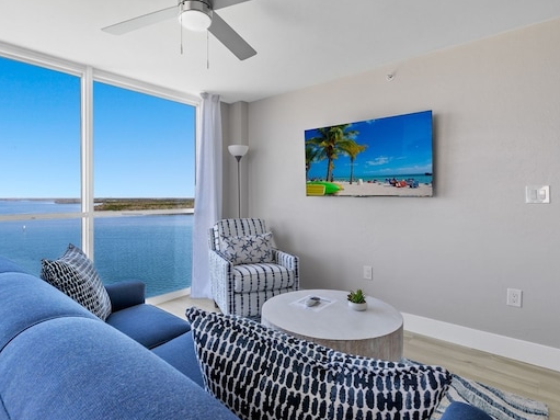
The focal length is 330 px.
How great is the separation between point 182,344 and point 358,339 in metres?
0.86

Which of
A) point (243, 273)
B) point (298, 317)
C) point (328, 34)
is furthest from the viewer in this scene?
point (243, 273)

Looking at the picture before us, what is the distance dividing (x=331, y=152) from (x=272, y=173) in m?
0.88

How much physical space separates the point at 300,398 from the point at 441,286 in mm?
2634

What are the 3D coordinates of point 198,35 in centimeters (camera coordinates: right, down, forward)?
(-60, -129, 236)

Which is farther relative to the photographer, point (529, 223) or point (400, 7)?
point (529, 223)

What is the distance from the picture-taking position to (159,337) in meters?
1.67

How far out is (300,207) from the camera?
371 centimetres

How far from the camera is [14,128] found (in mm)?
2602

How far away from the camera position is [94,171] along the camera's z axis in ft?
10.0

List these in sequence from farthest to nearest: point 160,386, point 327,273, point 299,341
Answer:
point 327,273 > point 299,341 > point 160,386

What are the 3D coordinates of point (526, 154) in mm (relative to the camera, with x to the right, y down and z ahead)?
(1775, -407, 2473)

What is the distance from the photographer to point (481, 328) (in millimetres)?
2678

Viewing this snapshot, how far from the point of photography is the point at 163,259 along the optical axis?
3.82 meters

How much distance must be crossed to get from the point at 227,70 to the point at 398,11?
1.56m

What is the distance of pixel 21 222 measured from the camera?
2602 millimetres

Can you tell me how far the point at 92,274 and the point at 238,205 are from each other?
8.10 ft

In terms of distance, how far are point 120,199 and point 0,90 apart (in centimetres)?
132

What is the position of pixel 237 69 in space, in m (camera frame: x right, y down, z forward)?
(-0.41, -1.32, 3.03)

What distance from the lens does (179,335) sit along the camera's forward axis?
5.74ft

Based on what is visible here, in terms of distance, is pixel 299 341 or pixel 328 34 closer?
pixel 299 341

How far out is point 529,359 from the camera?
8.16 feet

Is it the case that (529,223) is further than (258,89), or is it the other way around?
(258,89)
